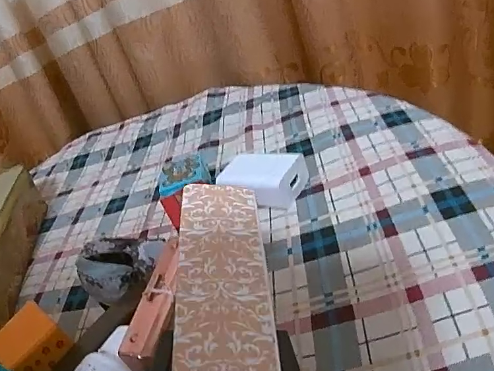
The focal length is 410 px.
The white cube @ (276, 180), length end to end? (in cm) 6
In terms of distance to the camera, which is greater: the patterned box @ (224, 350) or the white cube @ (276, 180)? white cube
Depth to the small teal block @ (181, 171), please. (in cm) 29
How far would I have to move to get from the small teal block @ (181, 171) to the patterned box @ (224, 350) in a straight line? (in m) 0.21
